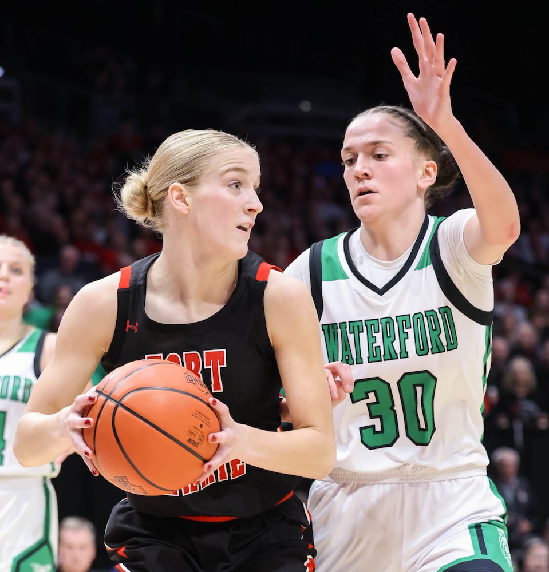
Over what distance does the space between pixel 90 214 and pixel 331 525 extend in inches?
299

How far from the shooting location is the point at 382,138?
3457mm

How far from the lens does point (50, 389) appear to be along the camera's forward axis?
261cm

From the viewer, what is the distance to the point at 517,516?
727 cm

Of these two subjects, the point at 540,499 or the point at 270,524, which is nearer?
the point at 270,524

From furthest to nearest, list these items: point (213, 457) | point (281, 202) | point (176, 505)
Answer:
point (281, 202) → point (176, 505) → point (213, 457)

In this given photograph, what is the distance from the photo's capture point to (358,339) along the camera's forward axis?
3340 millimetres

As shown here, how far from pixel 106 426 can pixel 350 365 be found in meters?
1.35

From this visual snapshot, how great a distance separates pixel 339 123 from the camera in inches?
656

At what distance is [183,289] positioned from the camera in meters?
2.74

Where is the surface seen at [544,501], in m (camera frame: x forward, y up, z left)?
(7.34, -1.96, -2.45)

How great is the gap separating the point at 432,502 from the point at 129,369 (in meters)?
1.47

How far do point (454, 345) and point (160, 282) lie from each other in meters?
1.26

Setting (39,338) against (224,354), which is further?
(39,338)

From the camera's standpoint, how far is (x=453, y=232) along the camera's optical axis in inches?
131

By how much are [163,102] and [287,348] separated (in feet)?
40.4

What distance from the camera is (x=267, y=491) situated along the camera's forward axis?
268 centimetres

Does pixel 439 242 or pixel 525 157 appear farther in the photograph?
pixel 525 157

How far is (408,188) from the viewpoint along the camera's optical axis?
3.47m

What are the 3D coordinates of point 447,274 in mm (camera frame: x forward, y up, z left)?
(3318, 48, -711)

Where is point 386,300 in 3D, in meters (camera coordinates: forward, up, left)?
(3.38, -0.06, -0.47)

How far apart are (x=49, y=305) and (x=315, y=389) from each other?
5.90 meters

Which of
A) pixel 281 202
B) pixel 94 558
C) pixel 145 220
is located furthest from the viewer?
pixel 281 202
